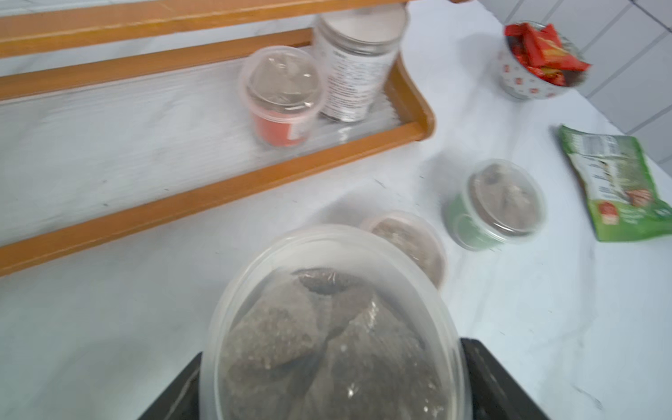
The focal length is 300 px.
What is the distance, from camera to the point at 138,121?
28.9cm

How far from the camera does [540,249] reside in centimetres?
34.7

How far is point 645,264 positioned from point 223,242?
0.47 m

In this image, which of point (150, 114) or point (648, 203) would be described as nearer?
point (150, 114)

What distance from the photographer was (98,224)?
23.8cm

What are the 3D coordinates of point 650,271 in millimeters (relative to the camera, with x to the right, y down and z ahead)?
(355, 63, 371)

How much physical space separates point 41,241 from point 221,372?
0.25m

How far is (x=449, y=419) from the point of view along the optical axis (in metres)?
0.09

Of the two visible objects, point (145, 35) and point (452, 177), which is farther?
point (452, 177)

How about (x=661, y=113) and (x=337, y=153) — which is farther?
(x=661, y=113)

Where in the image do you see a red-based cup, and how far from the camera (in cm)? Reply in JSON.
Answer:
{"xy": [281, 94], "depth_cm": 25.0}

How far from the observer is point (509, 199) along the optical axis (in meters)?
0.28

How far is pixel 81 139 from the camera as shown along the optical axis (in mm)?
269

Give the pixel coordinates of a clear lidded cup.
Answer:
[333, 349]

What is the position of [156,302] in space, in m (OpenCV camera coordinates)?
(-0.144, 0.069, 0.237)

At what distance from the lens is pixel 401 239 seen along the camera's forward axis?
244mm

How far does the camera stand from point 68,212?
24.5 centimetres

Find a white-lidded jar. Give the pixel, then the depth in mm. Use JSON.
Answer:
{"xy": [359, 61], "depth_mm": 254}

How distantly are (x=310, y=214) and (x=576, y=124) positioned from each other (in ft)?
1.33

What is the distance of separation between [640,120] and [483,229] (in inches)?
16.73
